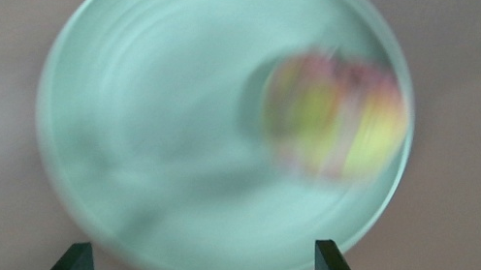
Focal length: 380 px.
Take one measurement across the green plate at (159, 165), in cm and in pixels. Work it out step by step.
Real size ≈ 22.6 cm
Opposite edges: (74, 13), (378, 216)
Size in pixels = √((378 − 74)² + (216 − 13)²) = 366 px
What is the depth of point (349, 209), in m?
0.254
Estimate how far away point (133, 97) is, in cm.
24.9
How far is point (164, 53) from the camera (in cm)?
23.9
